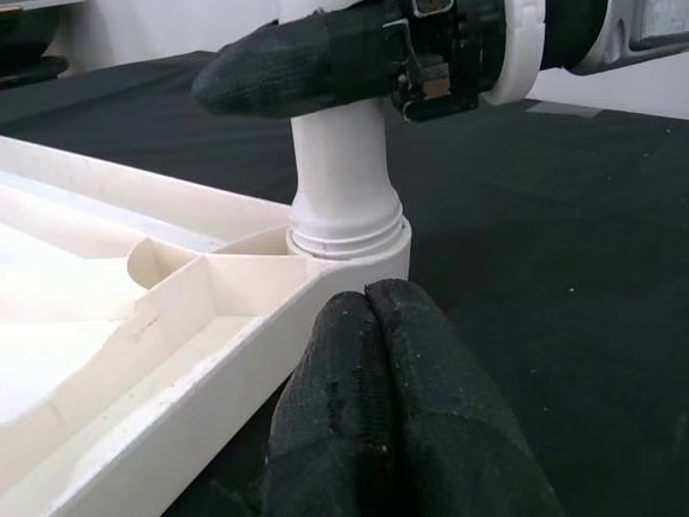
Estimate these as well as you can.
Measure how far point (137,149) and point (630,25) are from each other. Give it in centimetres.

The distance is about 47.7 centimetres.

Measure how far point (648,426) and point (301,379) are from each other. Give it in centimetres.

The distance is about 18.3 centimetres.

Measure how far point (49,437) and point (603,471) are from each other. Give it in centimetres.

The distance is about 20.6 centimetres.

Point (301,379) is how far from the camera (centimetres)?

That's 7.0 centimetres.

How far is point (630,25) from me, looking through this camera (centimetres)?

Its depth is about 16.5 centimetres.

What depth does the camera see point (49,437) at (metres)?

0.183 metres, roughly.

